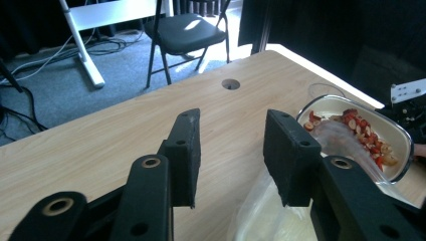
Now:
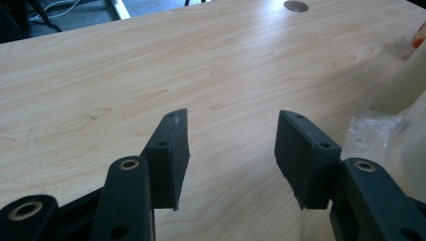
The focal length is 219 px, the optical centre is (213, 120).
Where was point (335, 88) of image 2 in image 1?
[256, 156]
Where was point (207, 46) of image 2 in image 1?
[163, 131]
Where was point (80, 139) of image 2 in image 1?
hidden
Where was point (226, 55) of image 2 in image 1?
hidden
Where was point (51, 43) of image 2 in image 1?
[38, 143]
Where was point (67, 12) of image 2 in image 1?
[36, 73]
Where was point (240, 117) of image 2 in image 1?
hidden
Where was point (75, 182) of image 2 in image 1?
out of view
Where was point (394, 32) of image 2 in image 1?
[300, 100]
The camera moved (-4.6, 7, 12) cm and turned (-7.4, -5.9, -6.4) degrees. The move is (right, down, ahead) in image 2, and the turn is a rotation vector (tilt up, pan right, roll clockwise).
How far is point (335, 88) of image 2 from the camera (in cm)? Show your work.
In image 1: (256, 156)
Lens distortion: small
Corrected for the turn = (256, 156) rotated by (7.4, 5.9, 6.4) degrees = (276, 134)
Shift in x = 276 - 335 = -59 px
Pixels from centre = 276 - 213 = 63 px
Depth = (focal length * move right - pixels from centre * move ahead) / shift = (219 * (-4.6) - 63 * 12) / (-59) = (-1007.4 - 756) / (-59) = -1763.4 / (-59) = 29.9 cm
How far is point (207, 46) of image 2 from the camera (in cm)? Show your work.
In image 1: (163, 131)
Lens distortion: small
Corrected for the turn = (163, 131) rotated by (7.4, 5.9, 6.4) degrees = (187, 98)
Shift in y = 98 - 46 = 52 px
Pixels from centre = 98 - 120 = -22 px
Depth = (focal length * move down - pixels from centre * move ahead) / shift = (219 * 7 - (-22) * 12) / 52 = (1533 - (-264)) / 52 = 1797 / 52 = 34.6 cm
